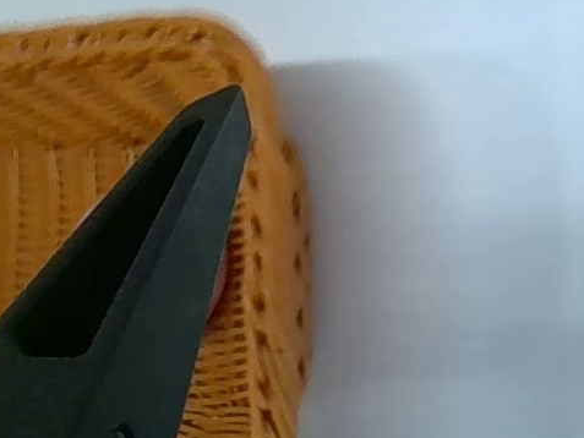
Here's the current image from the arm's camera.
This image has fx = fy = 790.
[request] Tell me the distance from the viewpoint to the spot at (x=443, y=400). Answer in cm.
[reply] It's 34.1cm away.
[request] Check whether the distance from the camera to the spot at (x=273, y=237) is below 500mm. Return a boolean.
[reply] true
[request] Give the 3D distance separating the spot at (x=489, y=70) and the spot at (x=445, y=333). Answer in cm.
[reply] About 11.4cm, straight-line.
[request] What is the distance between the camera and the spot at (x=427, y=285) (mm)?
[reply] Estimated at 341mm.
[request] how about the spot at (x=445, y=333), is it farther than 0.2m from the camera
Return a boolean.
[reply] true
